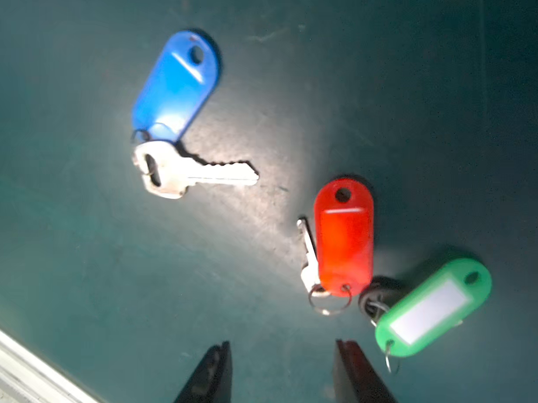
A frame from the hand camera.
The red-tagged key seen at (345, 240) is fixed in place; which horizontal direction should the blue-tagged key seen at (174, 82) be shifted to reach it?

Right.

Right or left — which way should the gripper go to back away from the green-tagged key seen at (433, 309)?

Left.

Which way does the red-tagged key seen at (345, 240) have to go in the picture to reach the green-tagged key seen at (433, 309)? Up or down?

Down.

